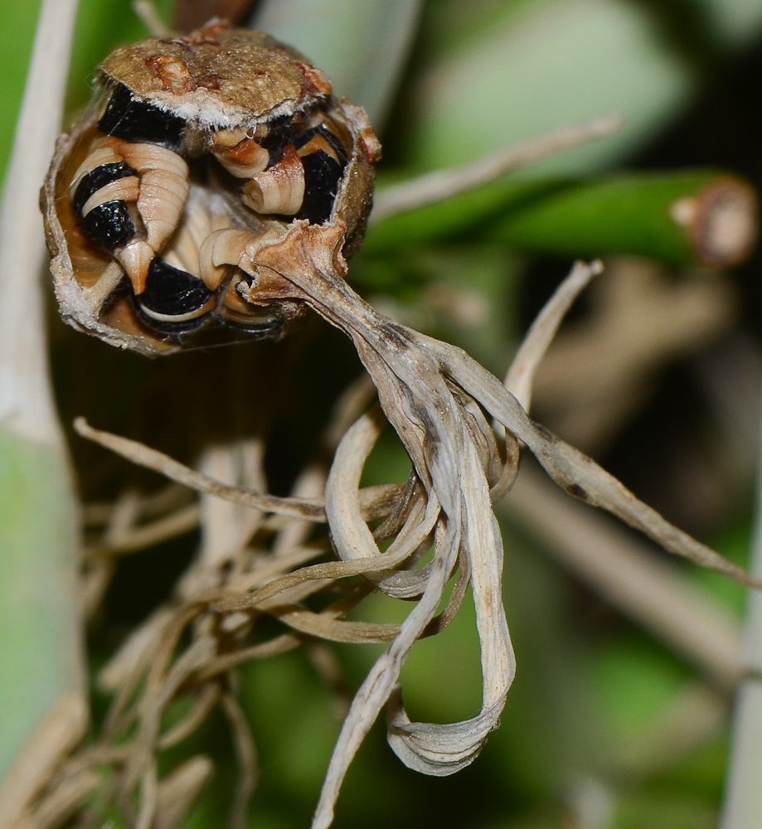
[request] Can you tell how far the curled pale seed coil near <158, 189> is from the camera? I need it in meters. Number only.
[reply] 0.081
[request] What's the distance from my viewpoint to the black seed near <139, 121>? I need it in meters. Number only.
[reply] 0.083
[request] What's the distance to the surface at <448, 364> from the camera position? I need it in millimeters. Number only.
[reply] 81
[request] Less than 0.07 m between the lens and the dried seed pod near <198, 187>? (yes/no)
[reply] no
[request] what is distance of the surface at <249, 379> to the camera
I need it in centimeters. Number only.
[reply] 11.4
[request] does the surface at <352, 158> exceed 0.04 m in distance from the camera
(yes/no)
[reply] yes
